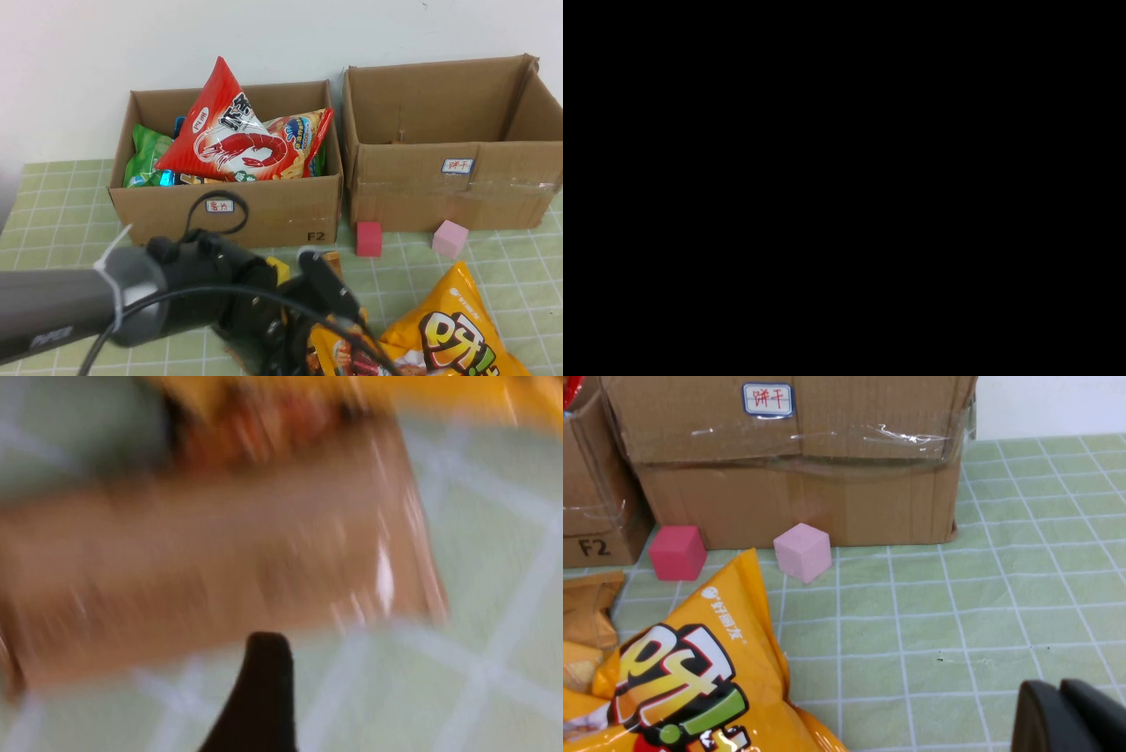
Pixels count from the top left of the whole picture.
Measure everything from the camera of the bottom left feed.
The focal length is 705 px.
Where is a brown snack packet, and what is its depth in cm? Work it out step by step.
Position in the image: (191, 564)
Opposite edges: (175, 473), (207, 648)
Size in the image = √((207 - 175)² + (648 - 473)²) = 178 px
Physical size ≈ 5.0 cm
Distance from the camera = focal length × physical size / size in the image = 705 × 5.0 / 178 = 19.8 cm
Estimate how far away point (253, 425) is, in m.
0.19
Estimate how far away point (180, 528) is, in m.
0.19
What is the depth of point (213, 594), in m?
0.19
